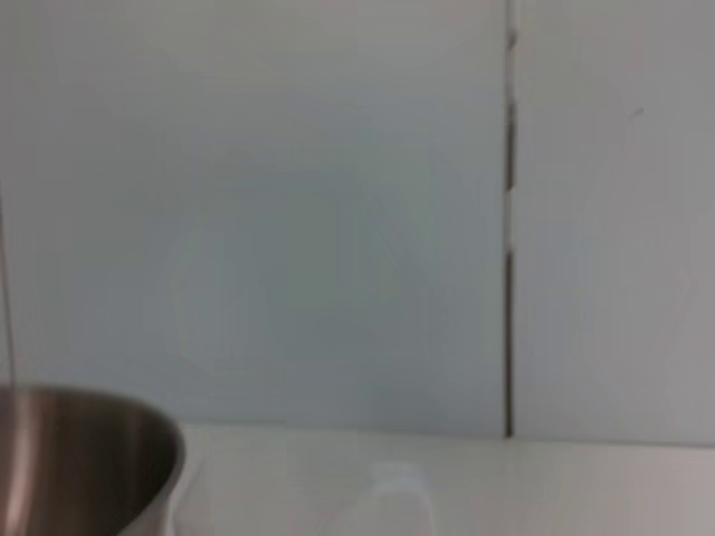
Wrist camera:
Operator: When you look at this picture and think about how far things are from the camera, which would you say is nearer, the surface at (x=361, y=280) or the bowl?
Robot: bowl
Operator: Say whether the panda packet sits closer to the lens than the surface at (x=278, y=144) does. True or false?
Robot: Not visible
